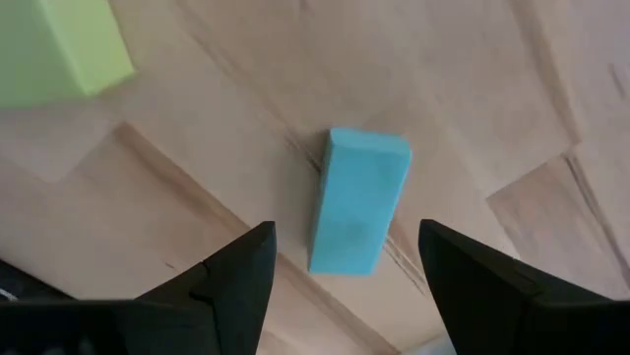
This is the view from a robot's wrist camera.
For my lab report, what is the width of the teal block at (368, 157)? In m, please.
approx. 0.029 m

